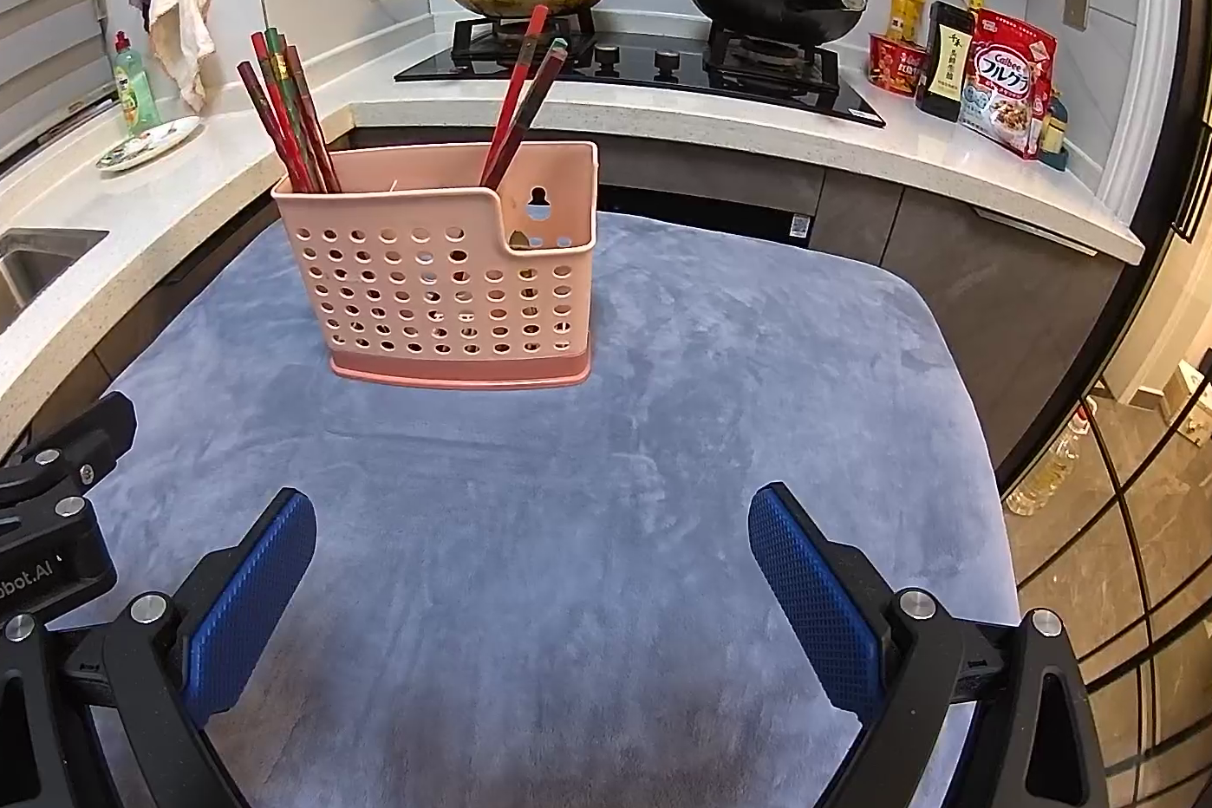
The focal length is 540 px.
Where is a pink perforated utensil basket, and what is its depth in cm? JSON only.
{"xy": [421, 296], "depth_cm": 31.2}
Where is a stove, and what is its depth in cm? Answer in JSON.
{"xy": [729, 64], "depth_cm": 76.3}
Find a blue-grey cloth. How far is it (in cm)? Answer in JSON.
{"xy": [531, 663], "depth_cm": 22.5}
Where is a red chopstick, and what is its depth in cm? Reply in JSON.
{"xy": [556, 56], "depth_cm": 21.4}
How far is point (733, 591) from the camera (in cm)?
24.5
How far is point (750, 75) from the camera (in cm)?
73.6
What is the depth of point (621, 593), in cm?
25.1
